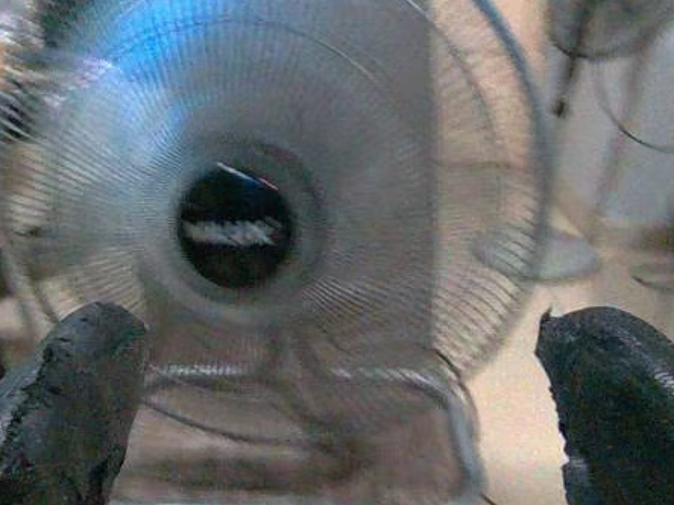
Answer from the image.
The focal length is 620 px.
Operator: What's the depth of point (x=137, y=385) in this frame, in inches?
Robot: 3.8 in
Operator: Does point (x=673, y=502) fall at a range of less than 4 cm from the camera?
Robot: no
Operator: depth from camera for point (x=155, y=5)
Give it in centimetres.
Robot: 35.2 cm
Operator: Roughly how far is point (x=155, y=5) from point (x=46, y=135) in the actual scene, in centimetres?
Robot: 10.3 cm
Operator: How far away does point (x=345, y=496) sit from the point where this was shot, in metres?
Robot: 0.571 m
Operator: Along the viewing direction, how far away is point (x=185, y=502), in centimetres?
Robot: 55.6 cm
